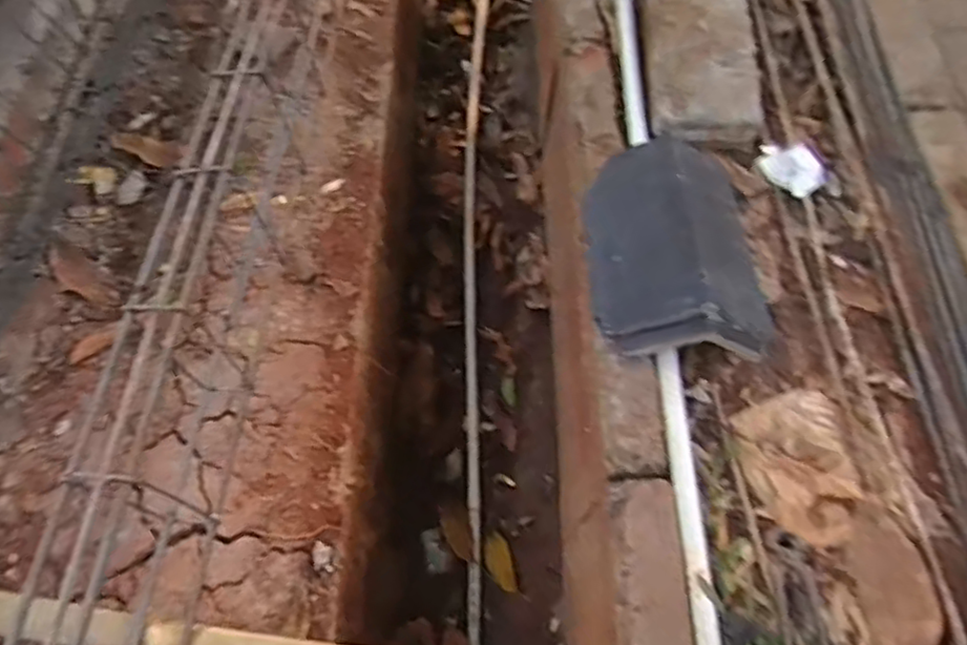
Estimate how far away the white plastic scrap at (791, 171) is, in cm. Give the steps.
Opposite edges: (755, 168), (827, 168)
Physical span: about 12.2 cm
Span in pixels = 827 - 755 = 72 px
Focal length: about 690 px
Distance = focal length * physical span / span in pixels = 690 * 12.2 / 72 = 116.9 cm
